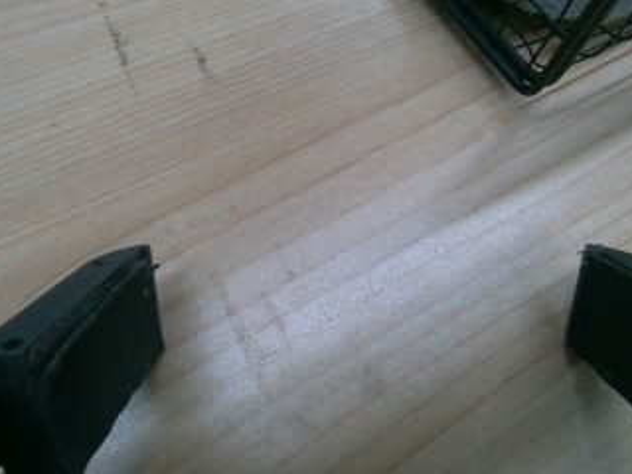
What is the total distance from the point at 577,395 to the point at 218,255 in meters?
0.087

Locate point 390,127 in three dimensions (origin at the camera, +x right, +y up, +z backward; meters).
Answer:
(0.020, 0.030, -0.118)

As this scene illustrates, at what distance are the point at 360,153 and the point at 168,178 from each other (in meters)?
0.051

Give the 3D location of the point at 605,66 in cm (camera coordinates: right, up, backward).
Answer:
(8.5, 5.0, -12.5)

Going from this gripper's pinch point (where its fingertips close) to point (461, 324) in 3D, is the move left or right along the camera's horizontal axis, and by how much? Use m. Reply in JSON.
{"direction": "right", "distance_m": 0.024}

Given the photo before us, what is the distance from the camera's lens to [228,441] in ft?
0.293

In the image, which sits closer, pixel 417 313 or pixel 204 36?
pixel 417 313

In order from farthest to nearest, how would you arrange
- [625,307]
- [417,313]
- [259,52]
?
1. [259,52]
2. [417,313]
3. [625,307]

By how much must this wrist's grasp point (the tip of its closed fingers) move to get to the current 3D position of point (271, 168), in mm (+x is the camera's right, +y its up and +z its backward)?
(-21, 26, 0)

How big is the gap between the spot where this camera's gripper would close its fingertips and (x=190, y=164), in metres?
0.051

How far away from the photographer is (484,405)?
0.301 ft

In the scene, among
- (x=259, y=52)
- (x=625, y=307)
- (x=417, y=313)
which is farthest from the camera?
(x=259, y=52)

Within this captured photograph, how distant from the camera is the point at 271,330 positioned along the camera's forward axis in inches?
3.85

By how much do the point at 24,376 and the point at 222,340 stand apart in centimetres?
4.8

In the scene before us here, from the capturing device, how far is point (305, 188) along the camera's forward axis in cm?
11.1

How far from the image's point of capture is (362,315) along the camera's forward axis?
99 millimetres

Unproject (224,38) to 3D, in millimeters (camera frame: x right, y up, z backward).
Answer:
(-28, 61, -131)

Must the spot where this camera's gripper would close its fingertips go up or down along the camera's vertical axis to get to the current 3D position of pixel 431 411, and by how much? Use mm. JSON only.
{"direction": "down", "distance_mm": 30}

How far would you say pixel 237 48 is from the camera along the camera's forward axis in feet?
0.424

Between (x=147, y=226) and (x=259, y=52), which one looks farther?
(x=259, y=52)

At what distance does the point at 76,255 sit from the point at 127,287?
42mm

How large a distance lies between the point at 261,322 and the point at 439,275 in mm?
43

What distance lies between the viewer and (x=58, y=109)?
0.121 metres

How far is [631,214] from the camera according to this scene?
0.108m

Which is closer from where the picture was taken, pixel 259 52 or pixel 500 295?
pixel 500 295

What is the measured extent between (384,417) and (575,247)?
6.2cm

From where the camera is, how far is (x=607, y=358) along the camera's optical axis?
0.256 feet
